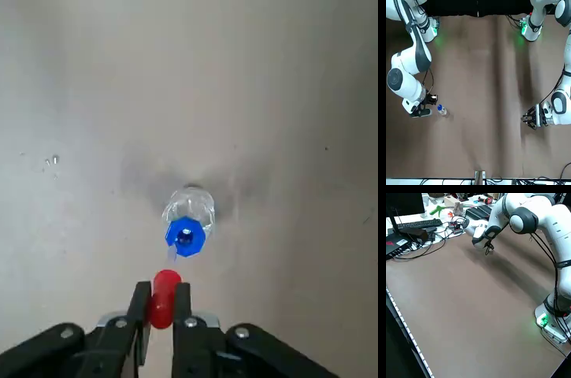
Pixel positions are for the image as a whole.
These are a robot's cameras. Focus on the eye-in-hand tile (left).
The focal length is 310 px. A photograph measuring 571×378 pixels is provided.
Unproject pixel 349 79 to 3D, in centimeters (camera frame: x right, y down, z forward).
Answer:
(17.4, -11.9, 33.4)

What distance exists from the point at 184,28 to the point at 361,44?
190mm

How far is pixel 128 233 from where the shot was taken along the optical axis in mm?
389

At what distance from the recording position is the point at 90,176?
37.7cm

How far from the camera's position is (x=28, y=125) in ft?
1.215

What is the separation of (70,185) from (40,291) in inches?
6.31

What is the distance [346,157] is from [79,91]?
319 mm

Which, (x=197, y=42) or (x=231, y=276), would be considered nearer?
(x=197, y=42)

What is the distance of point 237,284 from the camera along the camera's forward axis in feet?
1.285

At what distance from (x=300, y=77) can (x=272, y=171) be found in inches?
4.30

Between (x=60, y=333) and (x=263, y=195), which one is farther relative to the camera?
(x=263, y=195)

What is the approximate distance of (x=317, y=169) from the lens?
356 millimetres

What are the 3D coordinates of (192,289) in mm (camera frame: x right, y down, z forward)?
(4, 131, 398)

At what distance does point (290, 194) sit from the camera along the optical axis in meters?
0.364

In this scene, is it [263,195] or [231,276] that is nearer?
[263,195]

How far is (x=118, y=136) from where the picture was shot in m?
0.365

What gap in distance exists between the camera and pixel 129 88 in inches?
13.88

